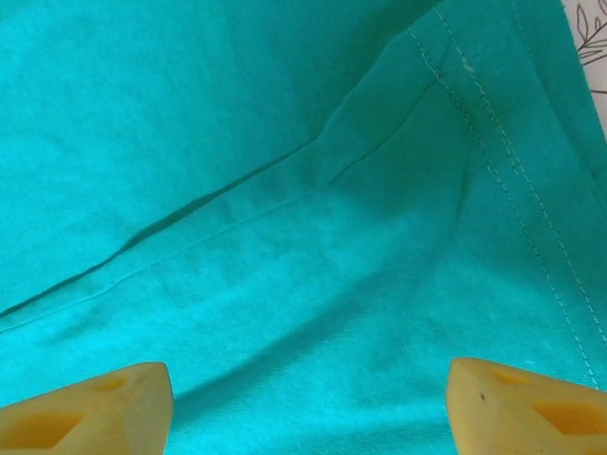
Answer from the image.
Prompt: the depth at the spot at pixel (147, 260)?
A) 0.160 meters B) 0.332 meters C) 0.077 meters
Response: A

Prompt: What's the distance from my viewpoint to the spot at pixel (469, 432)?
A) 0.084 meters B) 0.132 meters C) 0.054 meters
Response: A

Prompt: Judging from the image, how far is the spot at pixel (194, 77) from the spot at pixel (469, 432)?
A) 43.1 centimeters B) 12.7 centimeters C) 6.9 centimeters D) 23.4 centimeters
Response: B

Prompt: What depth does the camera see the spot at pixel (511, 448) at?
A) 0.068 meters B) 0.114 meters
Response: A

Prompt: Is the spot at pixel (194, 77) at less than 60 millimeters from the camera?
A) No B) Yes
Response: A

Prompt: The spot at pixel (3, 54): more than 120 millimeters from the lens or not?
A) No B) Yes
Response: B

